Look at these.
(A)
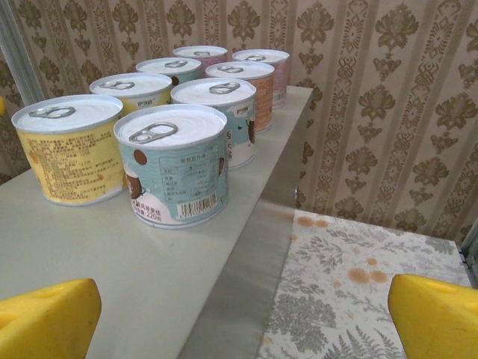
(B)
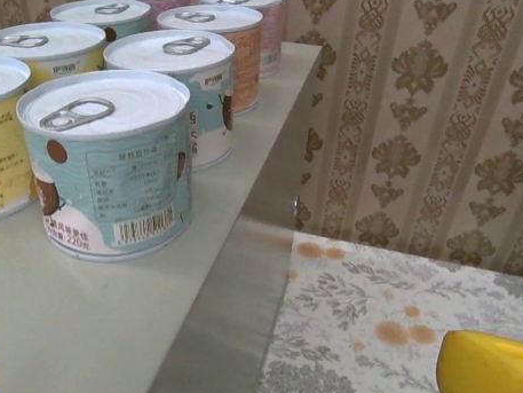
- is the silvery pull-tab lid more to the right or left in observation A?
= left
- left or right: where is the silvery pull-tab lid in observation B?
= left
